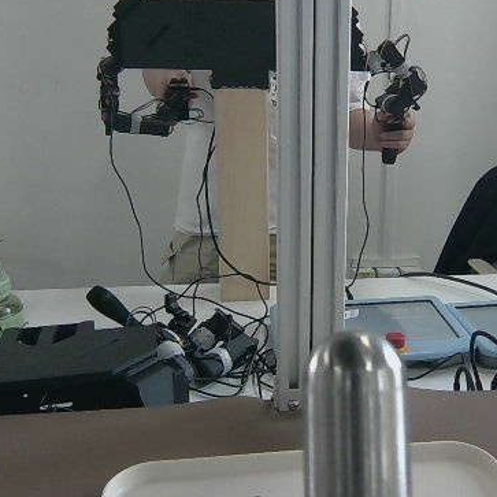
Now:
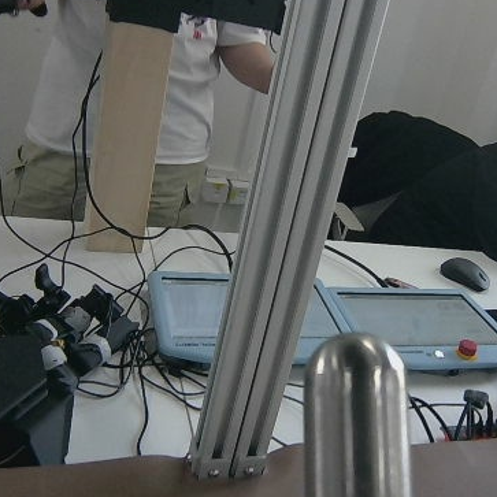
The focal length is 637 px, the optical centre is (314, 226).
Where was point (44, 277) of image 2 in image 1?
[172, 301]
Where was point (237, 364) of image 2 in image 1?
[294, 285]
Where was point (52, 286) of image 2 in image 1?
[179, 309]
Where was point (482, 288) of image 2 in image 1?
out of view
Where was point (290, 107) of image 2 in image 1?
[289, 34]
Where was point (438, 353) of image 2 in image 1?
out of view
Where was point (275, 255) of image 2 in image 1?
[304, 170]
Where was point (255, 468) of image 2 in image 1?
hidden
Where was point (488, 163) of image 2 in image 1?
out of view
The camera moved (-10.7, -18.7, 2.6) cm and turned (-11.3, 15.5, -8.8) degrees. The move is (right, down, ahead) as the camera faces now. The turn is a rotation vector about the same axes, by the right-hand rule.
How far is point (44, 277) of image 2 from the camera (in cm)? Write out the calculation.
Same point in image 1: (172, 301)
Lens distortion: small
With the camera's turn undone = (172, 301) rotated by (11.3, -15.5, 8.8) degrees = (-27, 136)
Parallax in y = 136 - 277 = -141 px
Pixels from centre = 136 - 226 = -90 px
Depth = (focal length * move down - pixels from centre * move ahead) / parallax = (637 * (-18.7) - (-90) * 2.6) / (-141) = (-11911.9 - (-234)) / (-141) = -11677.9 / (-141) = 82.8 cm
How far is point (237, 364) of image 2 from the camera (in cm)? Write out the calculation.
Same point in image 1: (294, 285)
Lens distortion: small
With the camera's turn undone = (294, 285) rotated by (11.3, -15.5, 8.8) degrees = (116, 141)
Parallax in y = 141 - 364 = -223 px
Pixels from centre = 141 - 226 = -85 px
Depth = (focal length * move down - pixels from centre * move ahead) / parallax = (637 * (-18.7) - (-85) * 2.6) / (-223) = (-11911.9 - (-221)) / (-223) = -11690.9 / (-223) = 52.4 cm
